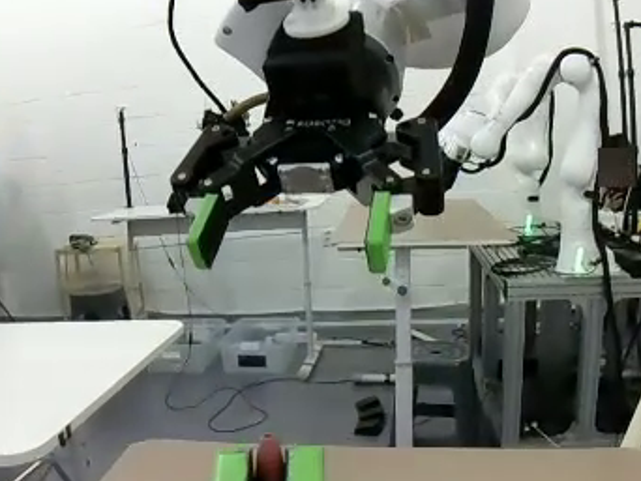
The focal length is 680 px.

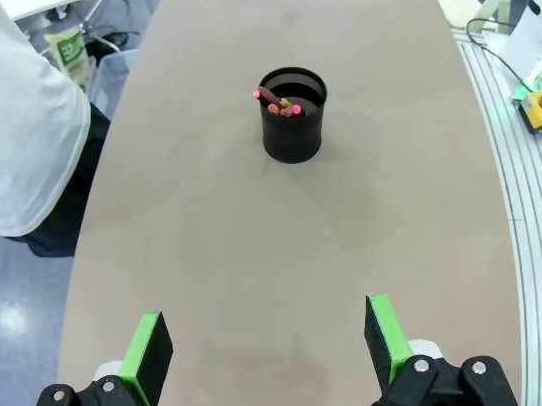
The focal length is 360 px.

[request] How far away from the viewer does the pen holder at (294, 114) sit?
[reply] 0.40 metres
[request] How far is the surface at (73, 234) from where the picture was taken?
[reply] 0.71 metres
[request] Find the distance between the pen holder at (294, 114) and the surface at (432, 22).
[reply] 0.45 metres
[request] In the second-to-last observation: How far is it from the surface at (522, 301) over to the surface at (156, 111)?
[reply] 2.84 metres
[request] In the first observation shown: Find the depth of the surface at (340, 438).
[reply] 2.76 metres
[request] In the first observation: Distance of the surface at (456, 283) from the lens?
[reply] 4.03 metres
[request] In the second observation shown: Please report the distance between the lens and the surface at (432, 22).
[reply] 0.61 metres
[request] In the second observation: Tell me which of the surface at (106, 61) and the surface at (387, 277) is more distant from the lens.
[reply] the surface at (106, 61)
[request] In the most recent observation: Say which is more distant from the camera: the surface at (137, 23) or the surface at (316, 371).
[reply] the surface at (137, 23)
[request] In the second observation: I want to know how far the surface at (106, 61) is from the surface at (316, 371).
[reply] 1.85 metres
